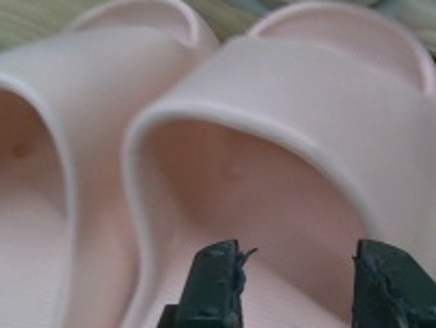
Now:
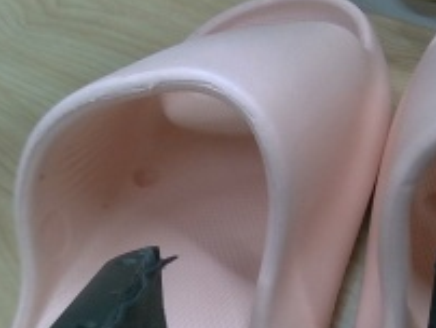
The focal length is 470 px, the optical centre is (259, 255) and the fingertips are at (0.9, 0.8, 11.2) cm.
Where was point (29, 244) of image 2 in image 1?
out of view
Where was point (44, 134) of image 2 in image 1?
out of view
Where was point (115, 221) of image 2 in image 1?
out of view
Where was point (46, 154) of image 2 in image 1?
out of view
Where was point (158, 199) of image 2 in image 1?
[31, 169]
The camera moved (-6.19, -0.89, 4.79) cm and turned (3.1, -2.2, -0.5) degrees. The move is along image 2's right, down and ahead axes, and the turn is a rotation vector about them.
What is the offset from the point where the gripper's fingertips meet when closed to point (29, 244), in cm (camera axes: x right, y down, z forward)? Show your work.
Same point in image 1: out of view, so can't triangulate
Depth by eye ≈ 15.3 cm
Right of the camera = (x - centre x) · depth / focal length = (29 - 259) · 15.3 / 470 = -7.5 cm
Down from the camera = (y - centre y) · depth / focal length = (244 - 255) · 15.3 / 470 = -0.4 cm
From the fingertips = (right, down, depth) - fingertips = (-7.5, -0.4, 15.3) - (0.9, 0.8, 11.2) = (-8.4, -1.2, 4.1) cm
Would closing now pinch that exact spot? no
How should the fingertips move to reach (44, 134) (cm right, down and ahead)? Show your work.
Same point in image 1: out of view, so can't triangulate
Depth by eye ≈ 13.5 cm
Right of the camera = (x - centre x) · depth / focal length = (44 - 259) · 13.5 / 470 = -6.2 cm
Down from the camera = (y - centre y) · depth / focal length = (134 - 255) · 13.5 / 470 = -3.5 cm
From the fingertips = (right, down, depth) - fingertips = (-6.2, -3.5, 13.5) - (0.9, 0.8, 11.2) = (-7.1, -4.3, 2.3) cm
Would closing now pinch that exact spot? no
